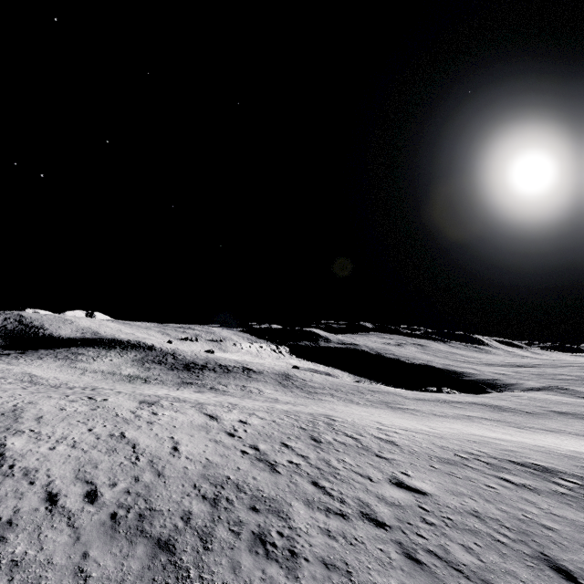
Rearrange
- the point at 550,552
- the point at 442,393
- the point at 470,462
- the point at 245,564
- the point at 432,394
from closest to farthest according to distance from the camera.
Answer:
the point at 245,564, the point at 550,552, the point at 470,462, the point at 432,394, the point at 442,393

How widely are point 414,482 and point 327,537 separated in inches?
224

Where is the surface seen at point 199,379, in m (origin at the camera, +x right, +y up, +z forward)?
(-17.09, -16.08, 53.88)

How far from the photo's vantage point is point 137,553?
7105mm

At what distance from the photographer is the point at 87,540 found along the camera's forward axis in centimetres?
731

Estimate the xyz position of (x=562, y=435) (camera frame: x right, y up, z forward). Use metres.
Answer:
(28.98, -15.40, 31.28)

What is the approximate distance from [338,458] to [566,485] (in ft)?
34.2

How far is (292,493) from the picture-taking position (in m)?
10.3

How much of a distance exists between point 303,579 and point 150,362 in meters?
69.0

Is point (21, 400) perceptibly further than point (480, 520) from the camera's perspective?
Yes

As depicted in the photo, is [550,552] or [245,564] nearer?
[245,564]

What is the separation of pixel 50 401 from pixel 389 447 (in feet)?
69.2

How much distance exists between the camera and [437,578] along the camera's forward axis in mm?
7305

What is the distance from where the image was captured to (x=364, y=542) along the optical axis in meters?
8.27

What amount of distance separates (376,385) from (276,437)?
66032 millimetres

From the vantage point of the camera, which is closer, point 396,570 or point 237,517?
point 396,570

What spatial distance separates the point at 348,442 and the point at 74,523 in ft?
41.1

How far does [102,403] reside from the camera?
1914 cm

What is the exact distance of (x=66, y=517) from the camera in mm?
7980

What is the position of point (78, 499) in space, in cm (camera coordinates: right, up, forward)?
(-641, -622, 874)

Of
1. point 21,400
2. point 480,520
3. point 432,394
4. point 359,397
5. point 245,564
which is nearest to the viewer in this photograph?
point 245,564

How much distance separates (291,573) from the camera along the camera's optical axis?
7.00 meters

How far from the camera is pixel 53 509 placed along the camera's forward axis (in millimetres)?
8227
